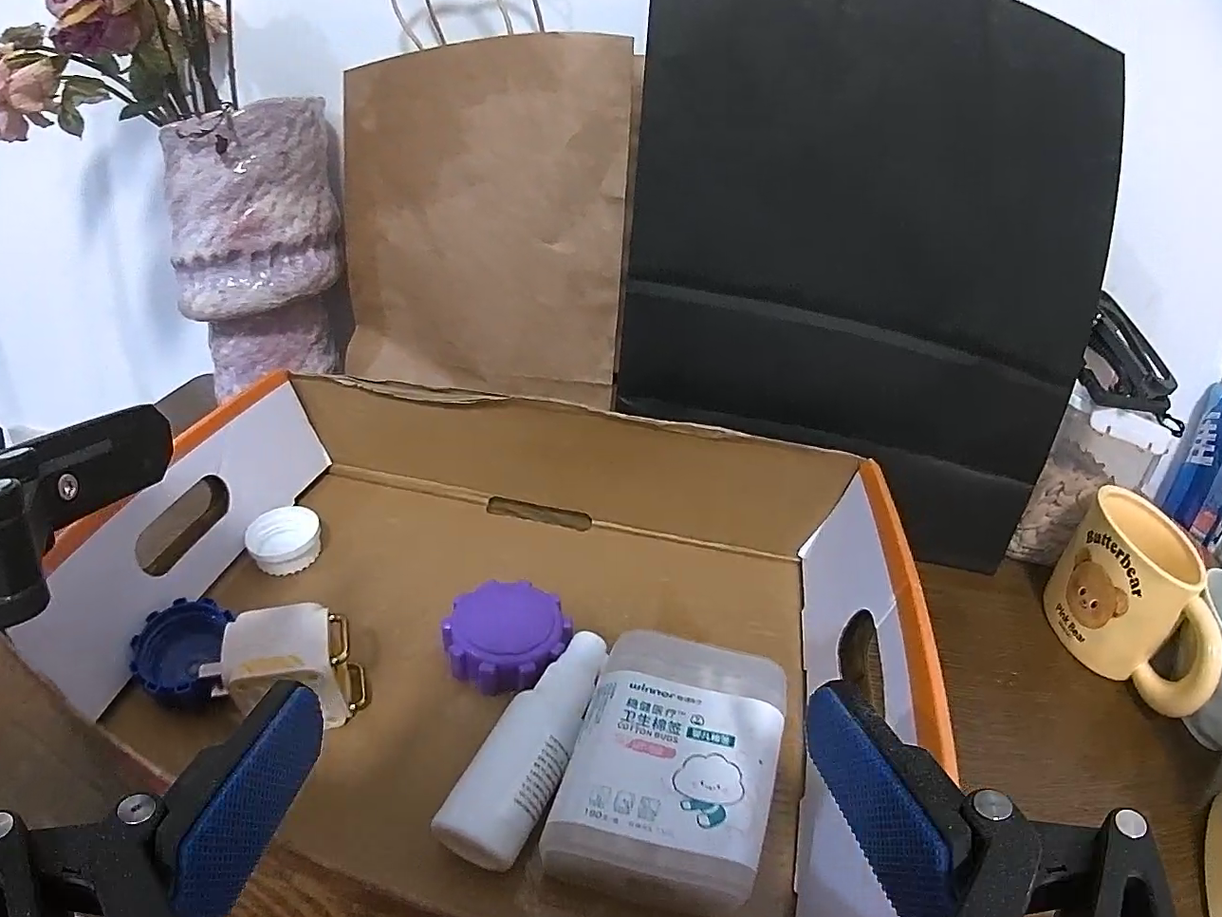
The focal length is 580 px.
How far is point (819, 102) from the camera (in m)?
0.20
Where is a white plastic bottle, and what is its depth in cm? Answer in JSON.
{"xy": [523, 766], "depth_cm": 16.9}
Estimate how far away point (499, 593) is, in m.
0.24
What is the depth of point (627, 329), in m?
0.28
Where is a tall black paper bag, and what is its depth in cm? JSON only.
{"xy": [869, 249], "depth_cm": 22.7}
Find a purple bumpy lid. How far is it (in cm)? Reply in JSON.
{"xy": [506, 635], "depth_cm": 22.6}
